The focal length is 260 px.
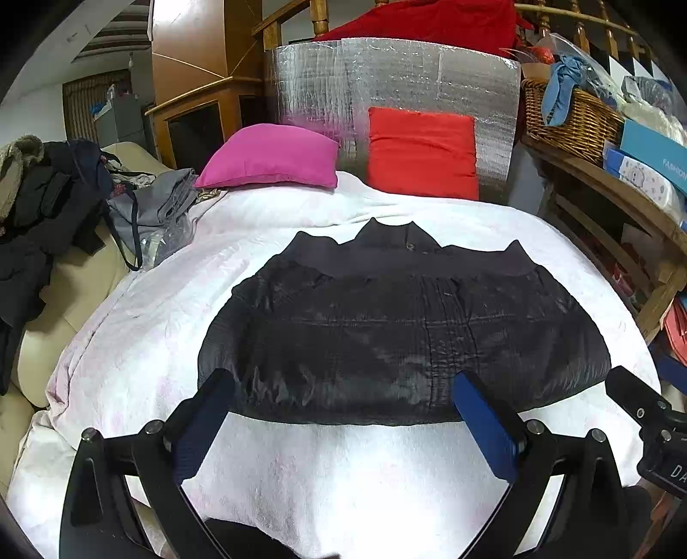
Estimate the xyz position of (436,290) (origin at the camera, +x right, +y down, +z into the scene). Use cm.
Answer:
(11.5, -0.6, 31.1)

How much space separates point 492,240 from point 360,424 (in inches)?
19.58

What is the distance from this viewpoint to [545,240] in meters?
0.538

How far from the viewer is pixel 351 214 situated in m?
0.619

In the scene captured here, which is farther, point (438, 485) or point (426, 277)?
point (426, 277)

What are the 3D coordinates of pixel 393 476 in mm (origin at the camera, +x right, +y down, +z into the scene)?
(47, 168, 201)

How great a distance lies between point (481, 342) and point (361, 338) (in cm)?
12.4

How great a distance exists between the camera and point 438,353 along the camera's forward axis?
236 millimetres

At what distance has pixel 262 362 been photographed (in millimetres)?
244

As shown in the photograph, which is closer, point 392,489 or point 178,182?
point 392,489

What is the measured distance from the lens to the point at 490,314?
265mm

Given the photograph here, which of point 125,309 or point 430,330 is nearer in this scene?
point 430,330

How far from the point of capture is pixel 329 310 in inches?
11.63

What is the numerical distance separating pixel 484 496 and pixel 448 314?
0.661 feet

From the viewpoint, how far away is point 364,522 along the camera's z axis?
0.175m

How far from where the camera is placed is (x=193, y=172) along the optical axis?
662mm

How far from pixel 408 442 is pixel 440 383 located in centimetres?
7.0
